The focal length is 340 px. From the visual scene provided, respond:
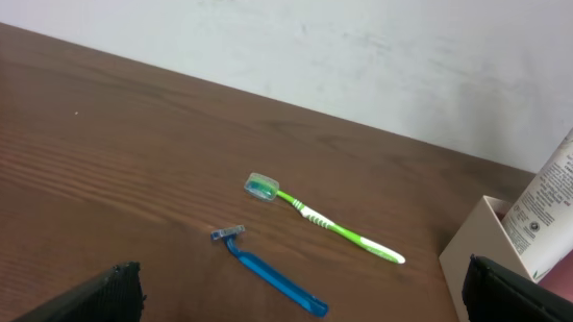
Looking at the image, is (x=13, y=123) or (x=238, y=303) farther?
(x=13, y=123)

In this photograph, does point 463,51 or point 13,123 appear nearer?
point 13,123

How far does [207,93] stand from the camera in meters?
0.564

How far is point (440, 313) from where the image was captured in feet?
1.008

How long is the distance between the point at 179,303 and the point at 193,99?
34.7 cm

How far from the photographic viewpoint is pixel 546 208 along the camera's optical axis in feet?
0.807

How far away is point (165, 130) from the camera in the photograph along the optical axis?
0.442 metres

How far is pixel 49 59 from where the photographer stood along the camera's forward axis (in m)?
0.519

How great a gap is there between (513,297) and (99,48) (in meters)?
0.680

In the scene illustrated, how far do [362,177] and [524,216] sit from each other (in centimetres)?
22.5

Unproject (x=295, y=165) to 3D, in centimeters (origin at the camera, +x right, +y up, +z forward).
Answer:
(1.2, -0.5, 45.2)

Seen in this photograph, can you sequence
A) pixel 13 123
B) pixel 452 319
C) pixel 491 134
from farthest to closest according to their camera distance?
pixel 491 134, pixel 13 123, pixel 452 319

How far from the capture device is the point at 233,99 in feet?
1.860

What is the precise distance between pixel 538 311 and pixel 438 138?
60.8 cm

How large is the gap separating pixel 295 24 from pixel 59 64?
0.367 metres

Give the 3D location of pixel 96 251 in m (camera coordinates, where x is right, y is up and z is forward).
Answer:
(-0.153, -0.073, 0.275)

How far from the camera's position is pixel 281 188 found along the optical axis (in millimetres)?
404

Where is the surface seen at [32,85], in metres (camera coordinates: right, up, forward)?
(-0.333, 0.099, 0.448)

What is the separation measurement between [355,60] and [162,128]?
32.7cm

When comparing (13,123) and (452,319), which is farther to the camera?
(13,123)

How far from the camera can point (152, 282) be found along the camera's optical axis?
264mm

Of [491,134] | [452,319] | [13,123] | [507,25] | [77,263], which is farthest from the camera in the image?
[491,134]

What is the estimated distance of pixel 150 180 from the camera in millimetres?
358
